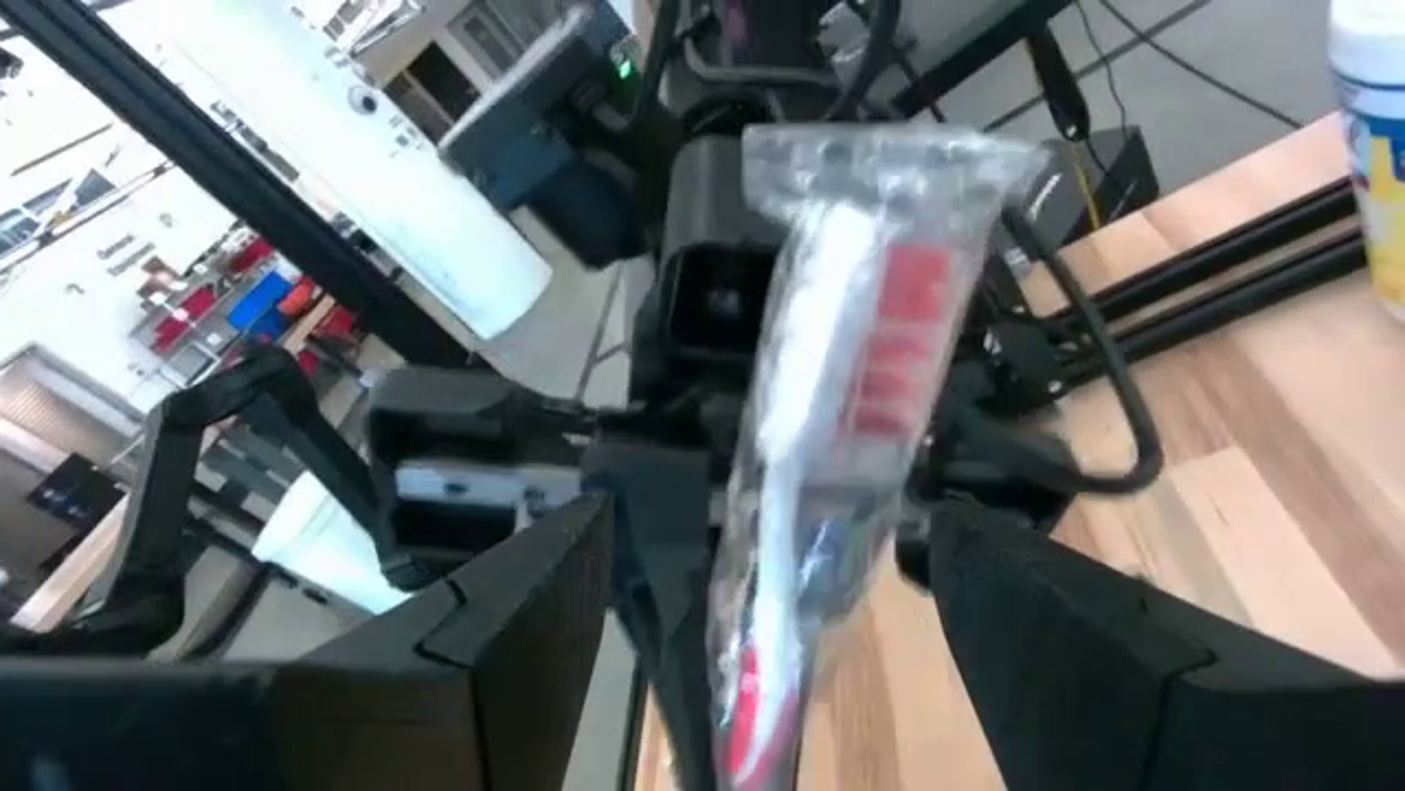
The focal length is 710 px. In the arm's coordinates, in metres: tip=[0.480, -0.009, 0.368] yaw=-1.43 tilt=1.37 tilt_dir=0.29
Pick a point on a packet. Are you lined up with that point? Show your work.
Packet: pixel (846, 418)
Where the gripper would land if lowered vertically: (772, 519)
Offset right in the image ~ 0.018 m
Offset up in the image ~ 0.001 m
Image right, in the arm's axes = (cos(yaw), sin(yaw)) = (cos(-1.43), sin(-1.43)) = (0.140, -0.990)
Image up, in the arm's axes = (-sin(yaw), cos(yaw)) = (0.990, 0.140)
Move = offset right * image right + offset up * image up = 0.018 * (0.140, -0.990) + 0.001 * (0.990, 0.140) = (0.004, -0.018) m
Target = tip + move = (0.480, -0.009) + (0.004, -0.018) = (0.484, -0.027) m
Distance to move = sqrt(0.004**2 + (-0.018)**2) = 0.018 m
Lined up (within 0.02 m)? 0.018 < 0.02, so yes
